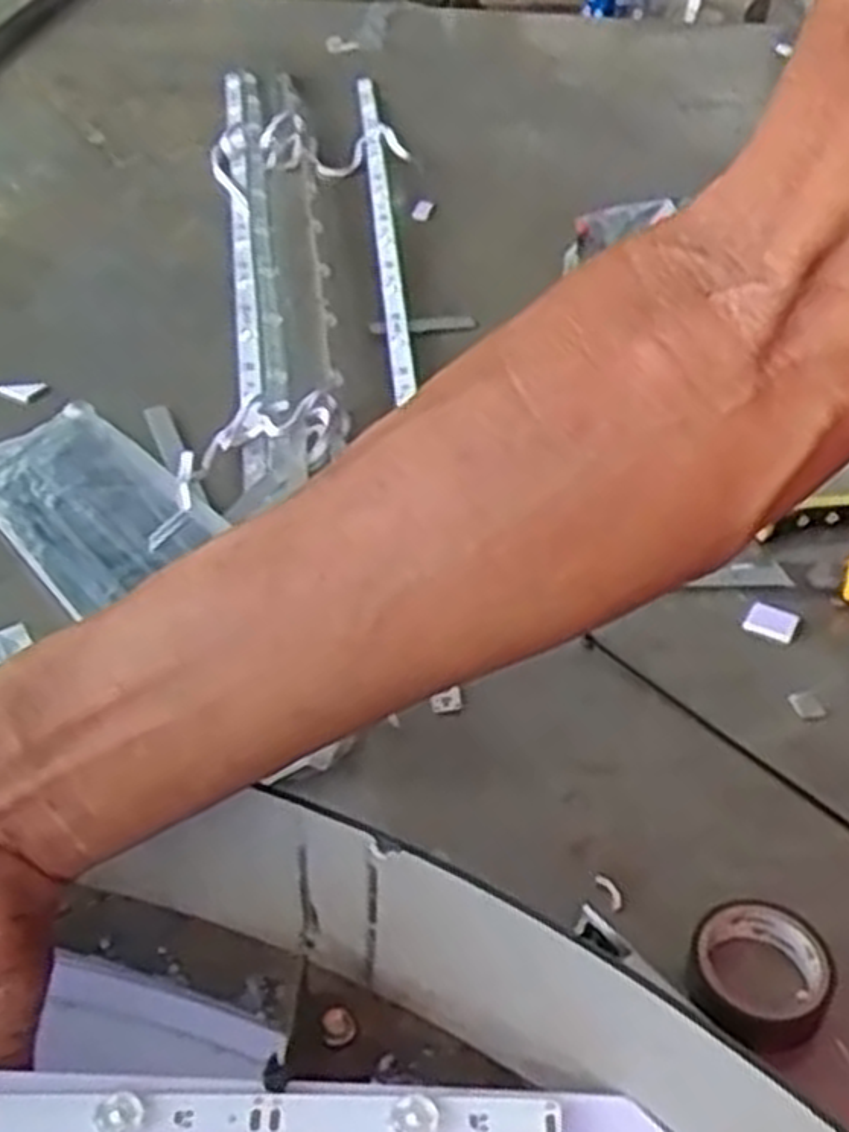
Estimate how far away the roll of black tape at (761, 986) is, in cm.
45.6
